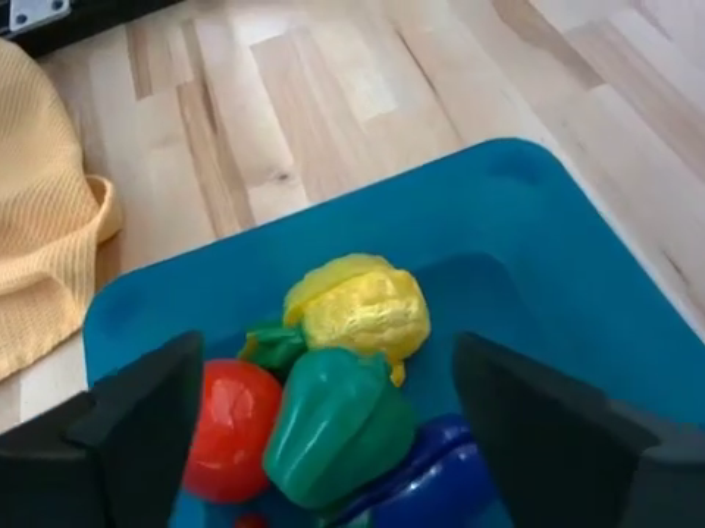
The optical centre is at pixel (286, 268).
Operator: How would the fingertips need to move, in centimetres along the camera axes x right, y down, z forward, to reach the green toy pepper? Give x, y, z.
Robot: [0.9, 3.1, 4.5]
